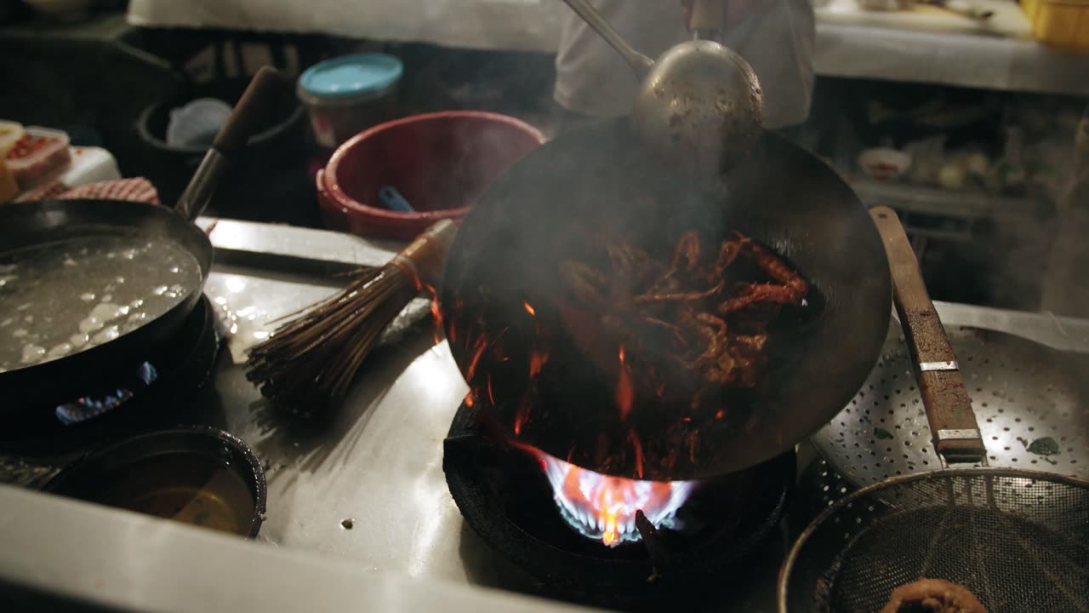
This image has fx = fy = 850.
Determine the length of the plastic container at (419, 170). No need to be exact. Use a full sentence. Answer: The longest side of the plastic container at (419, 170) is approximately 290mm.
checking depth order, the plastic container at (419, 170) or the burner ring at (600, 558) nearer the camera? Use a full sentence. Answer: In this photo, of the plastic container at (419, 170) and the burner ring at (600, 558), the one closer to the camera is the burner ring.
